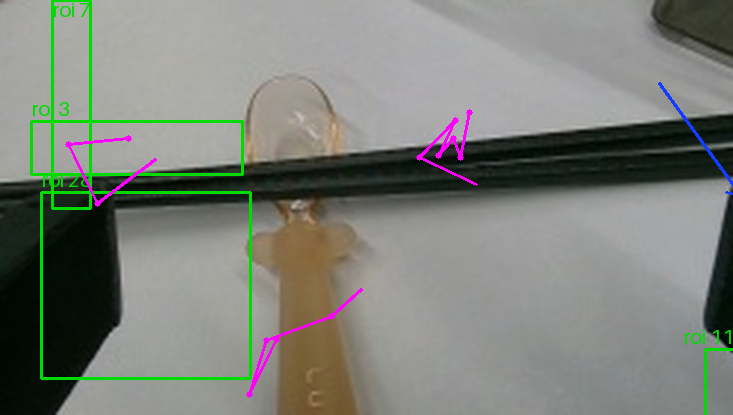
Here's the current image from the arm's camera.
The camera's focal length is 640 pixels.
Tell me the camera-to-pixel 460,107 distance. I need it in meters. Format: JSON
{"value_m": 0.199}

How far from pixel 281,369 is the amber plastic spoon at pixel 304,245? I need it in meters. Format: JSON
{"value_m": 0.033}

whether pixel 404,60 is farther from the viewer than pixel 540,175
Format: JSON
{"value": true}

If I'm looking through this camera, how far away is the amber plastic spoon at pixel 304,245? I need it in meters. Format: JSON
{"value_m": 0.160}

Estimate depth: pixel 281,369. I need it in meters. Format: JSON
{"value_m": 0.139}

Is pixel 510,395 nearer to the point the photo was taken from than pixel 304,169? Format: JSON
{"value": true}

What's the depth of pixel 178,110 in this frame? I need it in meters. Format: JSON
{"value_m": 0.210}

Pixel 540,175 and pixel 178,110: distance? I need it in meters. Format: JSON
{"value_m": 0.118}

